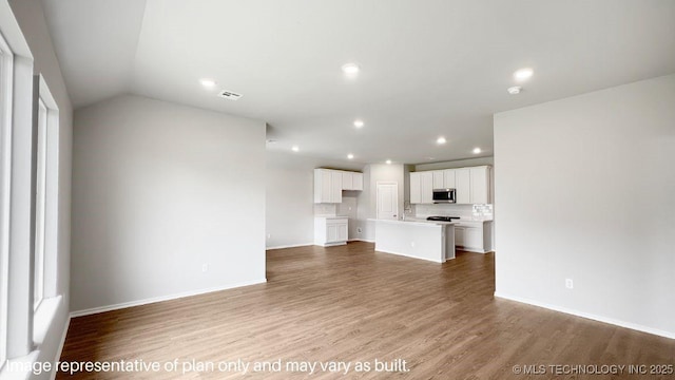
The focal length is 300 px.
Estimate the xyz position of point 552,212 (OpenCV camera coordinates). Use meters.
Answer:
(2.72, 0.29, 3.80)

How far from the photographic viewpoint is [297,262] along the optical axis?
21.5 feet

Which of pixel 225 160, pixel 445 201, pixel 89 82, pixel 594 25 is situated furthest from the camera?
pixel 445 201

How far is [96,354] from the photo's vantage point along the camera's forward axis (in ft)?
8.49

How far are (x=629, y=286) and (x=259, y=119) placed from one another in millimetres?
5185

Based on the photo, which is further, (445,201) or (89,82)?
(445,201)

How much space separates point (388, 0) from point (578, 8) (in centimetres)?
128

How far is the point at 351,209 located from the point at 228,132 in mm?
6288

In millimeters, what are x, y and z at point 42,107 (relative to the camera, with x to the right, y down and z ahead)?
(-2331, -655, 2371)

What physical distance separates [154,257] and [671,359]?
5450 millimetres

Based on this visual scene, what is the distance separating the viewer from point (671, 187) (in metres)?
3.07

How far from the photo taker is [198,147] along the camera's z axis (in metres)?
4.27

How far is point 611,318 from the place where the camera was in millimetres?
3357

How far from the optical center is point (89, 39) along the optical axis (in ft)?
7.33

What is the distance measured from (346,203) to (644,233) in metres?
7.57

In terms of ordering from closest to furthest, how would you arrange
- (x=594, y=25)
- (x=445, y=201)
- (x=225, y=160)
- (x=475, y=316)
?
(x=594, y=25) → (x=475, y=316) → (x=225, y=160) → (x=445, y=201)

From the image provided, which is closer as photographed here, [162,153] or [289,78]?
[289,78]

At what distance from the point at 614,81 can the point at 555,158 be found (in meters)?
0.98

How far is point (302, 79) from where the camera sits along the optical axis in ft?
10.6

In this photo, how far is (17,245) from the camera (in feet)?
5.22

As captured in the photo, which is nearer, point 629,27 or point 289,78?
point 629,27

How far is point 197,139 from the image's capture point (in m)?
4.27

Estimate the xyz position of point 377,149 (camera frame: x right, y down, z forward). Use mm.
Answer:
(992, -1018, 7520)
